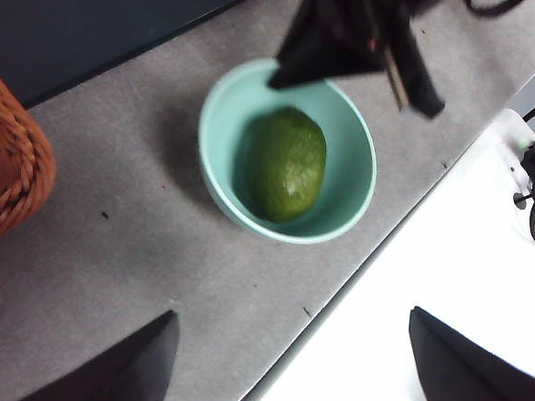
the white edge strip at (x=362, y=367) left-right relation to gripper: Right.
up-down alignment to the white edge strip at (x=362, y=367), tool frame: Down 0.15 metres.
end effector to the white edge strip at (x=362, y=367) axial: 0.16 metres.
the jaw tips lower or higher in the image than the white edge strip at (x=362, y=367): Higher.
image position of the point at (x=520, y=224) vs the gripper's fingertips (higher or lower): Higher.
